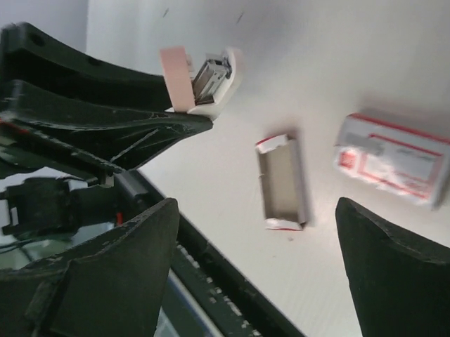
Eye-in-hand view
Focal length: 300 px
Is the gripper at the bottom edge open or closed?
It's open.
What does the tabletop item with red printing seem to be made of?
It looks like it is made of thin cardboard or paper.
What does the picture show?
A wrist-camera view of a pale tabletop with a red-and-white box and a small tray-like item on it, while another black gripper at the left holds a small object.
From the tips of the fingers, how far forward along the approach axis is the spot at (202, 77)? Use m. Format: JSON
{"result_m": 0.090}
